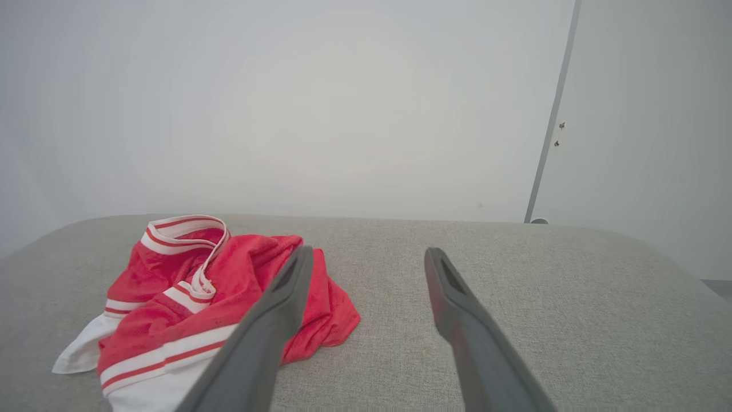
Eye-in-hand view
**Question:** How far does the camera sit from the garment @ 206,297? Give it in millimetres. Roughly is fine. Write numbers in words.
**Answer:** two hundred twenty millimetres

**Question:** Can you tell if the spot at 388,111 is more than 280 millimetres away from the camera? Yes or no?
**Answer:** yes

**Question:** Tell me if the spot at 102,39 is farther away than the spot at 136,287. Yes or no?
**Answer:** yes

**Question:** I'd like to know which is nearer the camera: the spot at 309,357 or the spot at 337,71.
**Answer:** the spot at 309,357

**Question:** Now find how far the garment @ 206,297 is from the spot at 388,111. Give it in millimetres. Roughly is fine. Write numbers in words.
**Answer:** four hundred fifty-six millimetres

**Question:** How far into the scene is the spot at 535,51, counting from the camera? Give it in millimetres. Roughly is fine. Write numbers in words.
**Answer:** four hundred eighty-one millimetres

